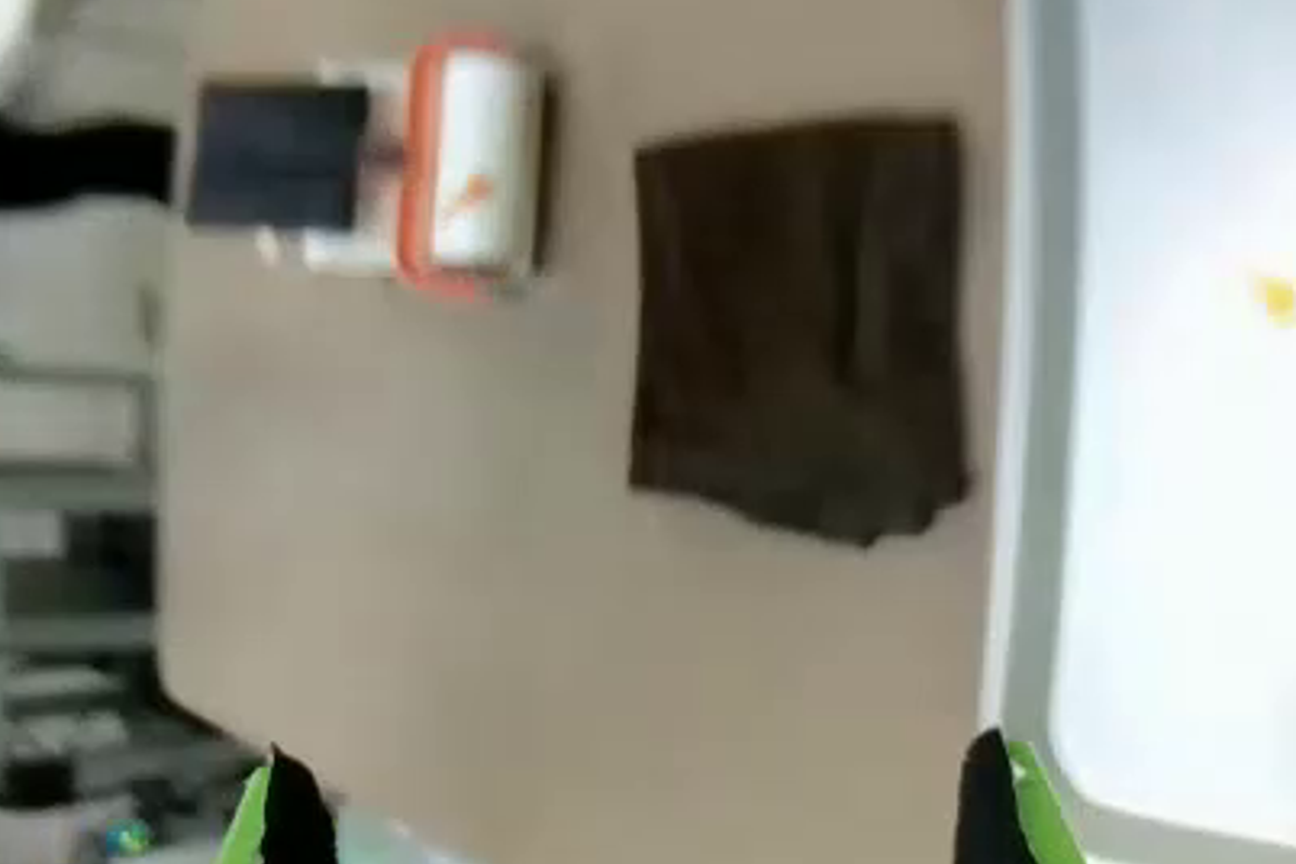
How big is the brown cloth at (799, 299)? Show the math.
Physical span ~ 16.4 cm
Edge pixels: (799, 127), (799, 530)
Span in the image = 530 - 127 = 403 px
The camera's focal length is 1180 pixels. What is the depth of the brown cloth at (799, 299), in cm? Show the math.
Depth = focal length * physical span / span in the image = 1180 * 16.4 / 403 = 48.0 cm
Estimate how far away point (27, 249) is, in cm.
272.3
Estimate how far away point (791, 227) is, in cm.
46.6
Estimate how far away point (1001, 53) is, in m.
0.408
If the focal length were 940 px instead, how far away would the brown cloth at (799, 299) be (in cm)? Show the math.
Depth = focal length * physical span / span in the image = 940 * 16.4 / 403 = 38.3 cm
